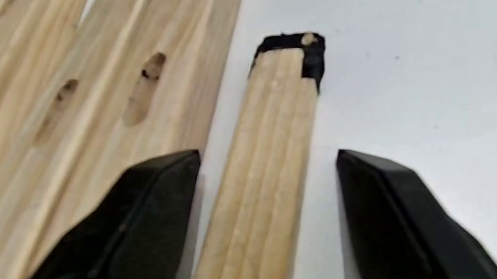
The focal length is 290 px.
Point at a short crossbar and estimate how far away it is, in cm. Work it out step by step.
Pixel: (260, 191)
Edges: (218, 192), (301, 204)
Size in pixels = √((301 - 218)² + (204 - 192)²) = 84 px
True size ≈ 2.7 cm
Depth = focal length · true size / size in pixels = 290 · 2.7 / 84 = 9.3 cm
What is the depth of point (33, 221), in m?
0.097
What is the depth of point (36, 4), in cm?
15.3
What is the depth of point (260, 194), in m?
0.089
